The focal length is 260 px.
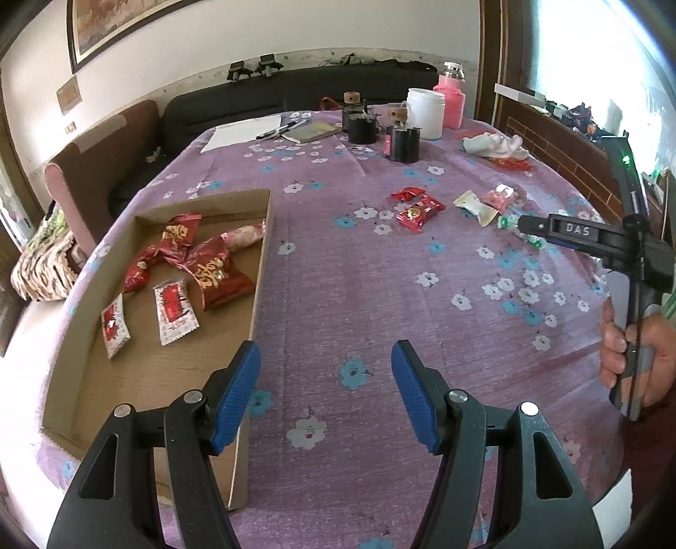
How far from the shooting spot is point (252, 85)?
118.2 cm

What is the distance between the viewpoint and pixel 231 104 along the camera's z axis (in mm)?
1218

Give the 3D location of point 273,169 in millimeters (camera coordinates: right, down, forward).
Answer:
(-84, -175, 392)

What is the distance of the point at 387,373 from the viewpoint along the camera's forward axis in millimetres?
173

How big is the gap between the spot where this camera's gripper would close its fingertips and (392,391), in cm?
7.2

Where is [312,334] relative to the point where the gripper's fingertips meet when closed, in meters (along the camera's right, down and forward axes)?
(-0.010, 0.009, 0.068)

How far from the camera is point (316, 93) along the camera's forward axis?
4.014 ft

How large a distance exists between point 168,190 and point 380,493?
501 mm

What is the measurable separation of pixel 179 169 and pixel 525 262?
60.1 cm

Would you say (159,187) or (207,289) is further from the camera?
(159,187)

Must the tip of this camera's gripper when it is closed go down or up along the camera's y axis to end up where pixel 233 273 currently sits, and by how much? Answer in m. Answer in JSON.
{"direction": "up", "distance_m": 0.039}

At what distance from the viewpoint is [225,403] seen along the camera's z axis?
73 mm

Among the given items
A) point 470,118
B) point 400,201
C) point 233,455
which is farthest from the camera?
point 470,118

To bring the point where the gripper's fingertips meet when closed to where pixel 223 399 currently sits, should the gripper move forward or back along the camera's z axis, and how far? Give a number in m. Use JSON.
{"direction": "back", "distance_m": 0.057}

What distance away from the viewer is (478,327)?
0.189 m

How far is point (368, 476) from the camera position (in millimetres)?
125

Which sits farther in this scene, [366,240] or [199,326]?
[366,240]

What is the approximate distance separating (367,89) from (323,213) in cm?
139.4

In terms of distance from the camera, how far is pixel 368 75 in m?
1.177

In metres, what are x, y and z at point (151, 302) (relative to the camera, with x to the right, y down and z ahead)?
(-0.175, 0.026, 0.220)

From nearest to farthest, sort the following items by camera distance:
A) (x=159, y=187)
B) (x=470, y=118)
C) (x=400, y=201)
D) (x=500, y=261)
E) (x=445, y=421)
(x=445, y=421) → (x=500, y=261) → (x=400, y=201) → (x=159, y=187) → (x=470, y=118)

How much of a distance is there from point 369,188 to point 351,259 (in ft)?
0.446

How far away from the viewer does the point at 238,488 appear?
0.101 m

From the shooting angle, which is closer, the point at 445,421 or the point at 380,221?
the point at 445,421

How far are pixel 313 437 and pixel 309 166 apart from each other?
37.1cm

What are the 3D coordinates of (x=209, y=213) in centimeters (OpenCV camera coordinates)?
(-14.1, -7.8, 29.0)

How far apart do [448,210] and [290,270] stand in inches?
8.32
